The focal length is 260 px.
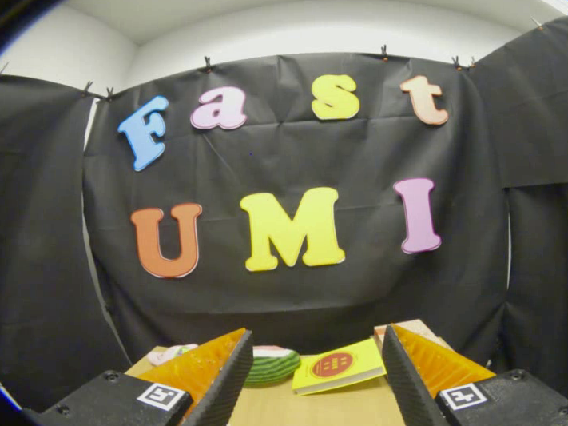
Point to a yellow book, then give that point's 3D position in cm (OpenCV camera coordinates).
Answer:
[338, 367], at (13.6, 49.1, 58.1)

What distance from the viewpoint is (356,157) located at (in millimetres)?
897

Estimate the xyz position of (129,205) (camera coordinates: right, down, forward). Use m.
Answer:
(-0.642, -0.049, 0.919)

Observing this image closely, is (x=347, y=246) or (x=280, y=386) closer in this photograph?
(x=280, y=386)

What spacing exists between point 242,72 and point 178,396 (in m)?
1.22

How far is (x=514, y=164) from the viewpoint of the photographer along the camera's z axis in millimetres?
723

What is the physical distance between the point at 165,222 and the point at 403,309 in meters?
0.97

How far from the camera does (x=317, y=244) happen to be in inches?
34.14

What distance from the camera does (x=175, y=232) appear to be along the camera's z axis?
900mm

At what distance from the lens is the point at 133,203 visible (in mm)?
918

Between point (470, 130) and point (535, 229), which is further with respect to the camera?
point (470, 130)

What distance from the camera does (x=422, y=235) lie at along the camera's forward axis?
0.84m

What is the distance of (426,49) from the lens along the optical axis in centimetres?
98.8

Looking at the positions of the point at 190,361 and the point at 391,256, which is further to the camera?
the point at 391,256

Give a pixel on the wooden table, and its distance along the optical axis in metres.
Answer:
(311,418), 0.440 metres

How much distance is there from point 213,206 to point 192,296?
1.265ft

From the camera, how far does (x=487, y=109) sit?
82.3 centimetres

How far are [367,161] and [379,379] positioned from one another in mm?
854

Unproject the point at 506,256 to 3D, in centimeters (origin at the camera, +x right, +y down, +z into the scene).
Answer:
(94.1, 20.1, 77.4)
